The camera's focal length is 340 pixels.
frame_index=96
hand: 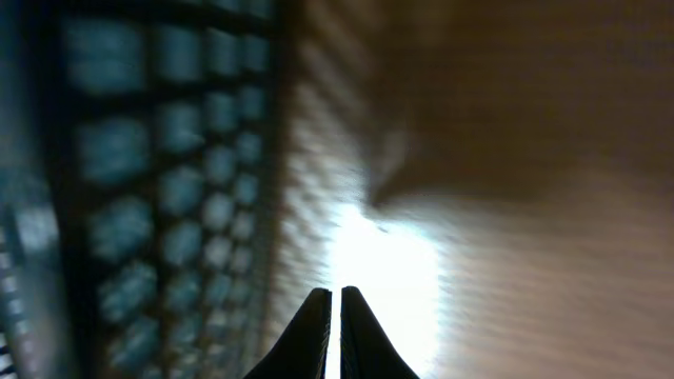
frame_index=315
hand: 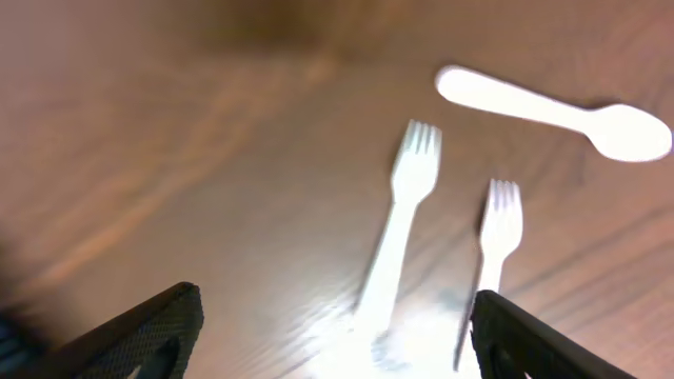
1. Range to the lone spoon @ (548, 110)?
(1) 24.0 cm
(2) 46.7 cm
(1) 24.0 cm
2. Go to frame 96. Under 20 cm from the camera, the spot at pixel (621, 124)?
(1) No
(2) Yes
(2) Yes
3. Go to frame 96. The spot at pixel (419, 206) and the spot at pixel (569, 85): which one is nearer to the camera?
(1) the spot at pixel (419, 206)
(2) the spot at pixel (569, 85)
(2) the spot at pixel (569, 85)
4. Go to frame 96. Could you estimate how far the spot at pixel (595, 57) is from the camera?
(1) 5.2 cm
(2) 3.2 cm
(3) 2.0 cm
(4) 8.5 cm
(4) 8.5 cm
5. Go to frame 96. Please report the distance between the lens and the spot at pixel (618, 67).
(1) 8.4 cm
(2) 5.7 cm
(1) 8.4 cm
